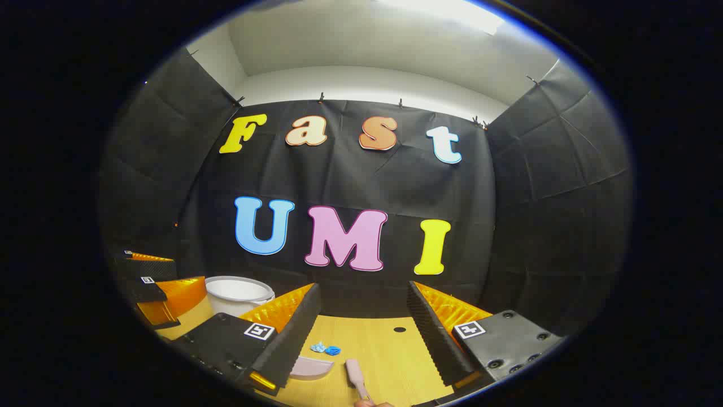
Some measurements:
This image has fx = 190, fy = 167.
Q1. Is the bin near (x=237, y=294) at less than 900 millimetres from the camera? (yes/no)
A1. Yes.

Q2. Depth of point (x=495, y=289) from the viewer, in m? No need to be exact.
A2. 0.64 metres from the camera.

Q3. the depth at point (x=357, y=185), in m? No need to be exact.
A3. It's roughly 0.75 metres from the lens.

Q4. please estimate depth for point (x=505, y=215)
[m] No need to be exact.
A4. That's 0.72 metres.

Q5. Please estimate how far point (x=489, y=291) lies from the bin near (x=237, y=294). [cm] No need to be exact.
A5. I'd say 111 centimetres.

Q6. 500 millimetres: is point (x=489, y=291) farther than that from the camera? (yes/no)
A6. Yes.

